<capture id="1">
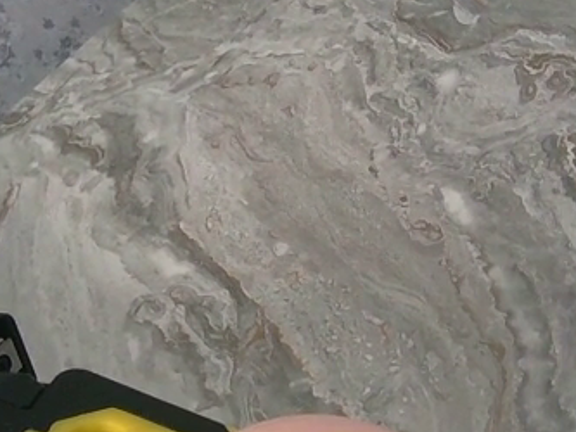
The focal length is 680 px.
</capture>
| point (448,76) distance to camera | 48.4 cm |
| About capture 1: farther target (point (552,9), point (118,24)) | point (118,24) |
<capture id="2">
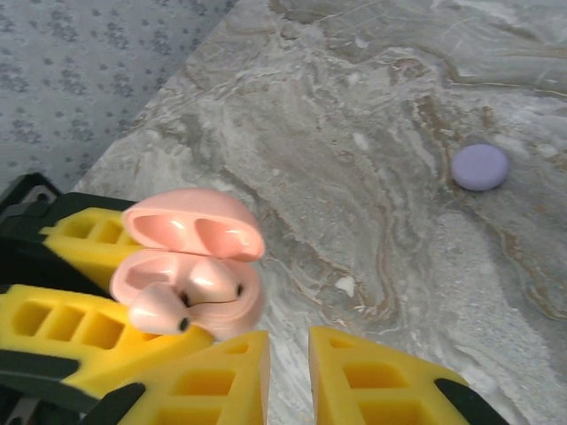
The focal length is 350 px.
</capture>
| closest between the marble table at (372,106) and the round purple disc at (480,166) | the round purple disc |
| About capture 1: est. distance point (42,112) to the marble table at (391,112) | 33.4 cm |
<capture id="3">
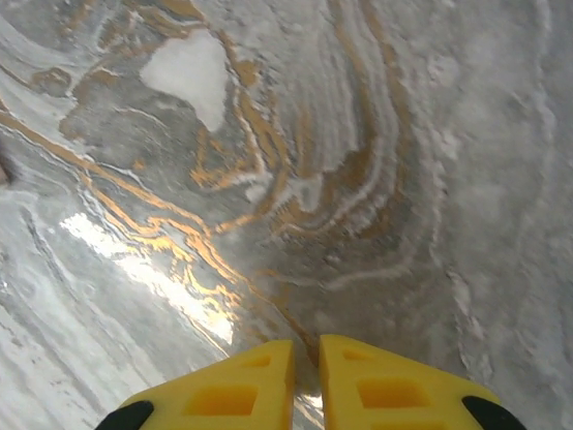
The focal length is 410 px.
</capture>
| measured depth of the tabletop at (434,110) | 8.2 cm |
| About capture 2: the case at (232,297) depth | 10.5 cm |
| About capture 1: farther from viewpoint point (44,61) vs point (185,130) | point (44,61) |
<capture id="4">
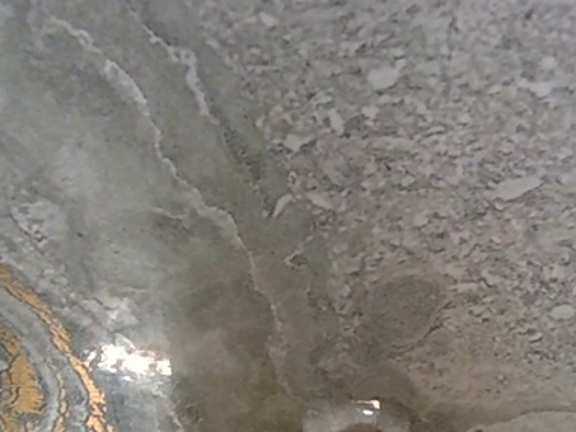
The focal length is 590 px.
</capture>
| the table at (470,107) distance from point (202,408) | 5.8 cm |
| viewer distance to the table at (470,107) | 7.3 cm |
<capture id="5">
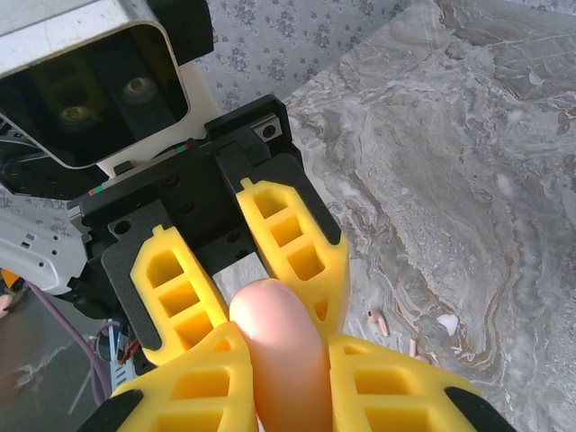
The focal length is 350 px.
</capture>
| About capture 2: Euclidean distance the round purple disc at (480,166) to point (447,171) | 3.5 cm |
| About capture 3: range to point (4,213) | 10.1 cm |
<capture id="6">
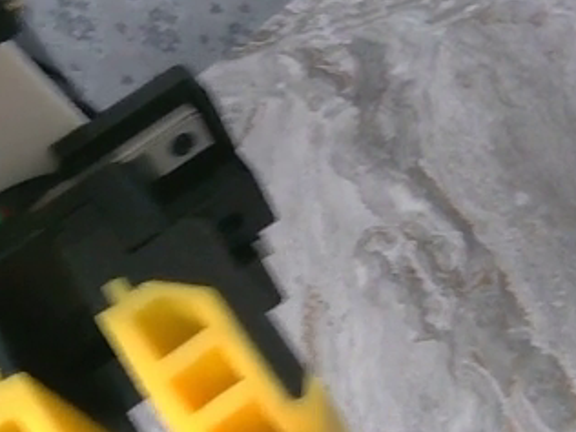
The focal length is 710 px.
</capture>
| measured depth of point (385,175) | 52.2 cm |
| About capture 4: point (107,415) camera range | 9.0 cm |
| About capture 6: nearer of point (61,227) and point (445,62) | point (61,227) |
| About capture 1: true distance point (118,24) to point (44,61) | 10.0 cm |
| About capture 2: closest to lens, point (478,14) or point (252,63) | point (478,14) |
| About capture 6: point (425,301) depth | 44.3 cm |
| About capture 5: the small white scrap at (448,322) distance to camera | 35.4 cm |
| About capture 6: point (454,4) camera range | 59.6 cm |
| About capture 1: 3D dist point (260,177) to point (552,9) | 24.1 cm |
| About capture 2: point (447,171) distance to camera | 36.0 cm |
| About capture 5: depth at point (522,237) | 36.7 cm |
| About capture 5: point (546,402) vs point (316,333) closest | point (316,333) |
